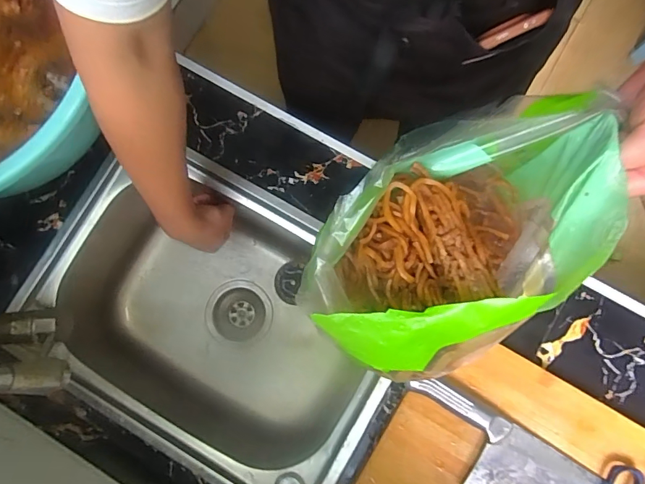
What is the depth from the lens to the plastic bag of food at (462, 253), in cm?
37.7
